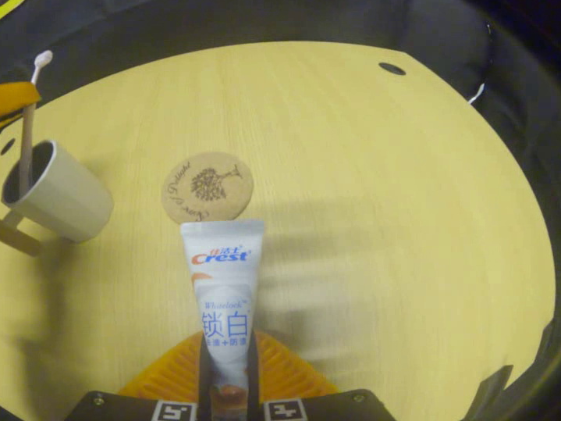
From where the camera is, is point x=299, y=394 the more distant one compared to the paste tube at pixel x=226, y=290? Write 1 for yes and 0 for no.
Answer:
0
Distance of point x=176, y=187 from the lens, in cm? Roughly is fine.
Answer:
Depth: 24 cm.
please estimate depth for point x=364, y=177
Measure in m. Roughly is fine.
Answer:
It's about 0.25 m away.
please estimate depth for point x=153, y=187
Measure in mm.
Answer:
Point x=153, y=187 sits about 244 mm away.
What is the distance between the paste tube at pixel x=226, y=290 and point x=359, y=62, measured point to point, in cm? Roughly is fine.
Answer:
Straight line: 50 cm.
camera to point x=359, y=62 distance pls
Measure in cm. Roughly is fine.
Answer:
It's roughly 39 cm from the lens.
